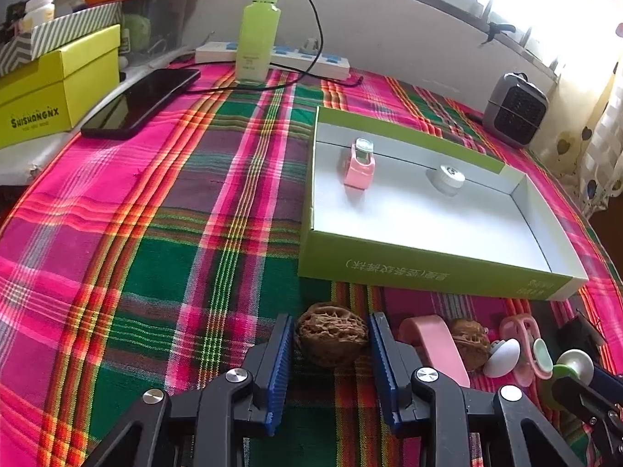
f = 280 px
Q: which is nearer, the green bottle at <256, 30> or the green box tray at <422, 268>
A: The green box tray.
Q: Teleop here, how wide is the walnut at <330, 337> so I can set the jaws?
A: Around 3.0 centimetres.
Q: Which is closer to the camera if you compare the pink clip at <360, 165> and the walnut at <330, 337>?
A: The walnut.
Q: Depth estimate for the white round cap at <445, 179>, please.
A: Around 22.6 centimetres.
